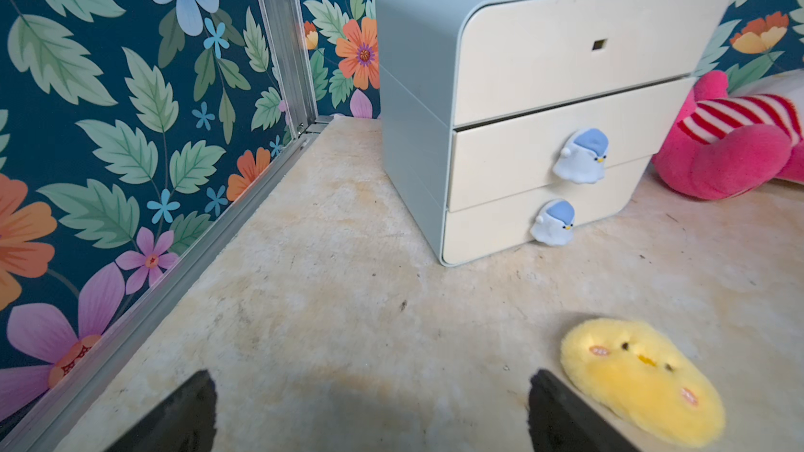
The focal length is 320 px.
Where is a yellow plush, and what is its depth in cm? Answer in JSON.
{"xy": [623, 364], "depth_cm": 16.2}
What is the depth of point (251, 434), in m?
0.174
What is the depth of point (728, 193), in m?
0.256
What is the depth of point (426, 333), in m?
0.211
